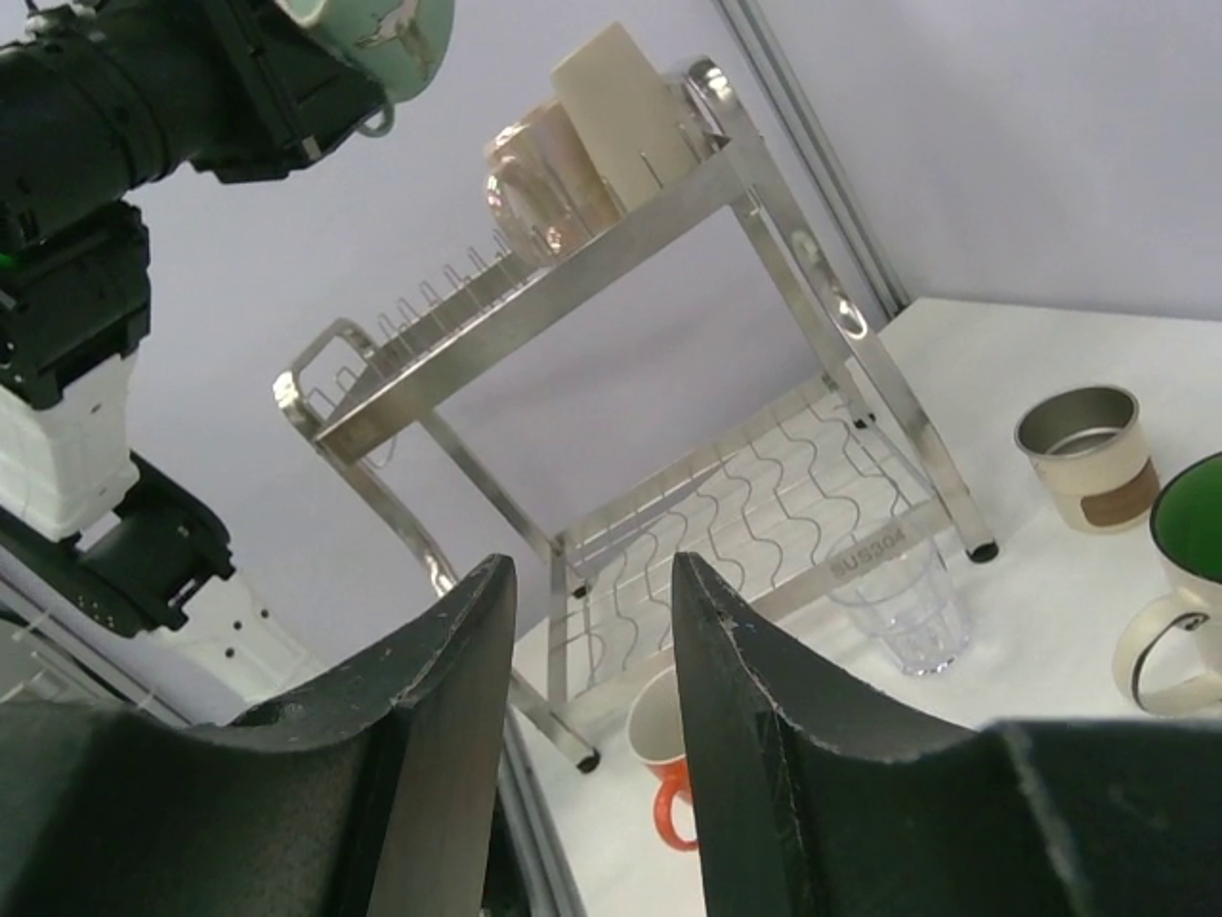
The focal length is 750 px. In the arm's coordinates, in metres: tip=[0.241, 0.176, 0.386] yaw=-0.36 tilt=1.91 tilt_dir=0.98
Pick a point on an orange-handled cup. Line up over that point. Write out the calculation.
Orange-handled cup: at (655, 725)
Where the gripper would land: below the image
Gap right in the image: about -0.139 m
Gap up in the image: about 0.272 m
Image right, in the arm's axes = (cos(yaw), sin(yaw)) = (cos(-0.36), sin(-0.36)) = (0.936, -0.352)
Image up, in the arm's axes = (-sin(yaw), cos(yaw)) = (0.352, 0.936)
Move = gap right * image right + gap up * image up = -0.139 * (0.936, -0.352) + 0.272 * (0.352, 0.936) = (-0.034, 0.304) m
Target = tip + move = (0.241, 0.176) + (-0.034, 0.304) = (0.207, 0.480) m
Distance to move = sqrt((-0.034)^2 + 0.304^2) = 0.306 m
Lined up before moving (within 0.02 m)? 0.306 >= 0.02, so no
